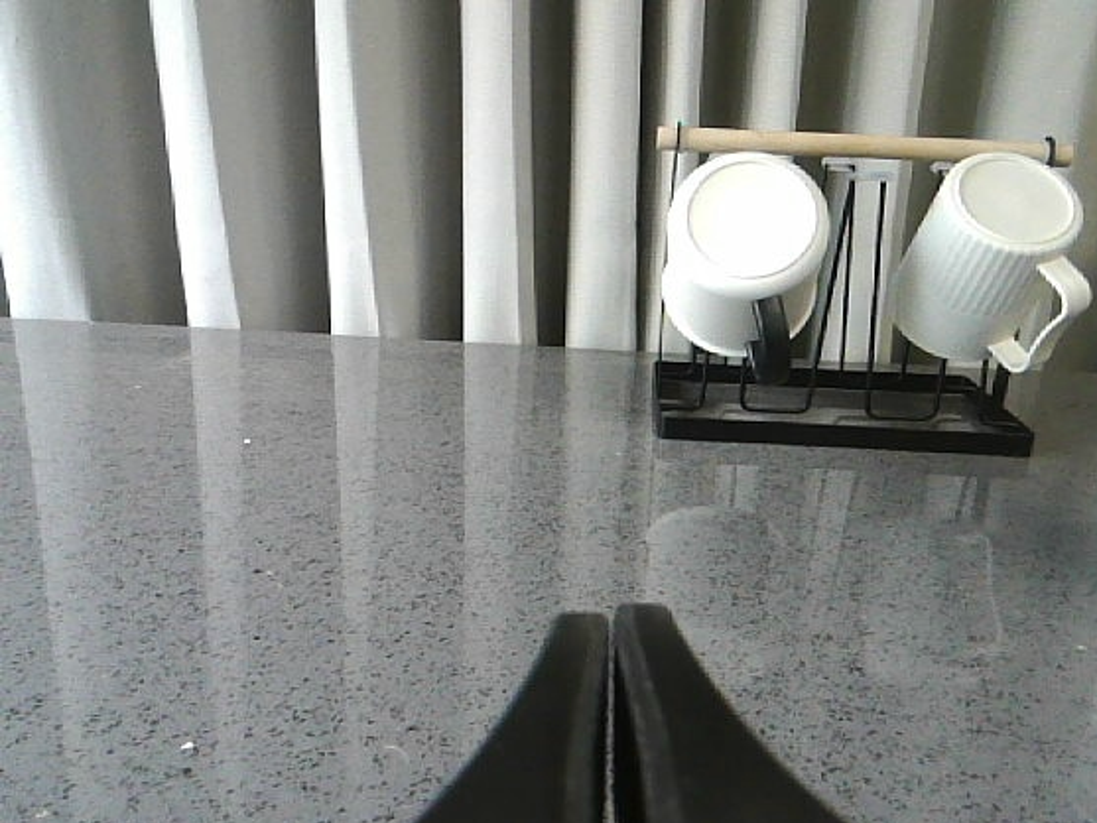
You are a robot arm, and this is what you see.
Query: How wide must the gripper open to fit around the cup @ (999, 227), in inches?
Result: 3.9 inches
